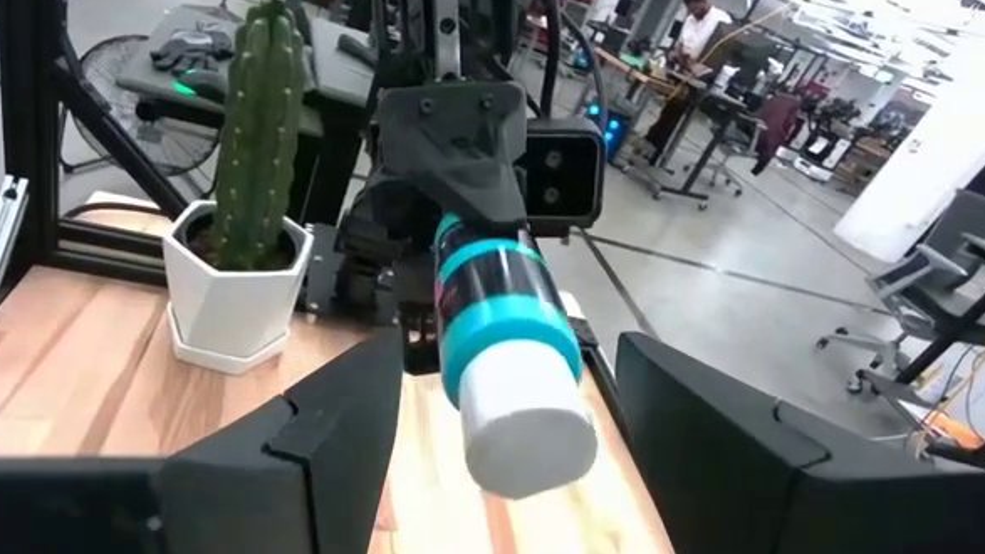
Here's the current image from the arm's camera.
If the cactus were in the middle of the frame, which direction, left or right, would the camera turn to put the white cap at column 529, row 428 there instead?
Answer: right
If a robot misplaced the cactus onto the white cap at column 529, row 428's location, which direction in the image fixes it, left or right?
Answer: left
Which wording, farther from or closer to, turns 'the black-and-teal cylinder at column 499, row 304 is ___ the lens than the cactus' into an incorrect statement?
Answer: farther from
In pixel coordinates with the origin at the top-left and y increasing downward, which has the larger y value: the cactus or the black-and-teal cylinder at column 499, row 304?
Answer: the black-and-teal cylinder
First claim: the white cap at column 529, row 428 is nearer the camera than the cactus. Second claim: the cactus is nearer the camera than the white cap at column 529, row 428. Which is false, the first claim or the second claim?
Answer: the second claim
